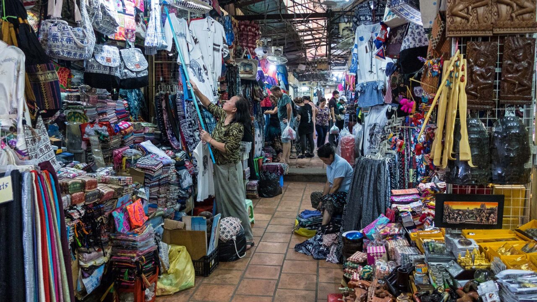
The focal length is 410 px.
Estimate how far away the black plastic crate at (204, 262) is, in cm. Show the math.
Endpoints: (194, 271), (218, 259)
Physical size ≈ 26.6 cm
Size in the image = √((218 - 194)² + (271 - 259)²) = 27 px
Depth = focal length × physical size / size in the image = 410 × 26.6 / 27 = 403.9 cm
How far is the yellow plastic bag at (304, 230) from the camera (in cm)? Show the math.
Endpoints: (294, 221), (316, 233)
Physical size ≈ 31.4 cm
Size in the image = √((316 - 294)² + (233 - 221)²) = 25 px
Depth = focal length × physical size / size in the image = 410 × 31.4 / 25 = 515.0 cm
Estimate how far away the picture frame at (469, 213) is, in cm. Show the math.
Endpoints: (434, 210), (503, 212)
Physical size ≈ 36.8 cm
Size in the image = √((503 - 434)² + (212 - 210)²) = 69 px
Depth = focal length × physical size / size in the image = 410 × 36.8 / 69 = 218.7 cm
